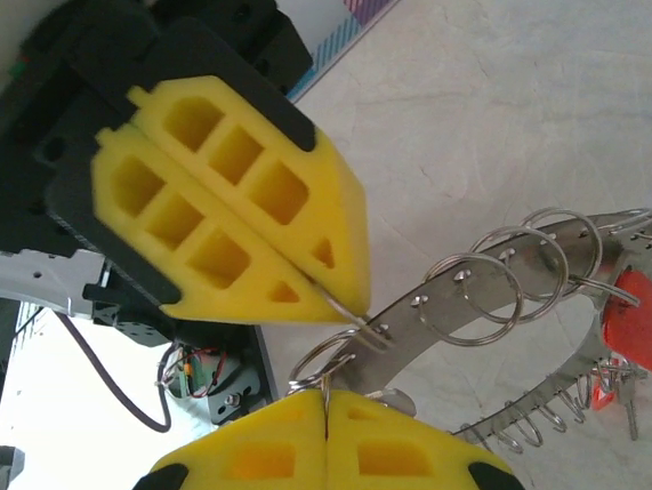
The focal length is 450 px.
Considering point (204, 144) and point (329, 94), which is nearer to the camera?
point (204, 144)

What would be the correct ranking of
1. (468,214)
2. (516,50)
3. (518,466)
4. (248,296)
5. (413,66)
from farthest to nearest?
(413,66) > (516,50) > (468,214) > (518,466) > (248,296)

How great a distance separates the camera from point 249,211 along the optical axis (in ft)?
0.301

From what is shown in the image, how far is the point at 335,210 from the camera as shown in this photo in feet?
0.303

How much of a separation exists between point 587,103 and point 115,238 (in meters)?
0.345

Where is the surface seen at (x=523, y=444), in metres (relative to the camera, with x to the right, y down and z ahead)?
(0.116, 0.117, 0.263)

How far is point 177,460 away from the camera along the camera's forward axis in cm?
6.4

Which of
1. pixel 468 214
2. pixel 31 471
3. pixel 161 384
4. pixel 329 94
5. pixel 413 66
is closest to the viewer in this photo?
pixel 468 214

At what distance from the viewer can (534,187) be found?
0.325 m

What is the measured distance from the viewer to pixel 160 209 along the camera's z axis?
0.093m

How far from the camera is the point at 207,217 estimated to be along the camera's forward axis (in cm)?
9.2

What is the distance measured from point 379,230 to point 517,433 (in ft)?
0.637

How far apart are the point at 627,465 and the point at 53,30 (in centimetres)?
30.0

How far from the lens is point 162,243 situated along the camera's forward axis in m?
0.092

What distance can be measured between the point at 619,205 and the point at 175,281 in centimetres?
29.1

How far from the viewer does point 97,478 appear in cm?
51.0

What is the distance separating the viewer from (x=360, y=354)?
12.0 cm

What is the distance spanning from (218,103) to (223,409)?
1.265 ft

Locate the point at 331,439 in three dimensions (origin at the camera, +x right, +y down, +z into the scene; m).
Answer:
(0.001, 0.030, 0.069)

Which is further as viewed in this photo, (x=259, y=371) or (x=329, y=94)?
(x=329, y=94)

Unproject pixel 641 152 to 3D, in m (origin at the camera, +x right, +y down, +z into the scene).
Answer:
(0.203, -0.060, 0.290)

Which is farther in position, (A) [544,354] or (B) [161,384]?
(B) [161,384]

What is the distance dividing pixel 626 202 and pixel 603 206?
1.2 cm
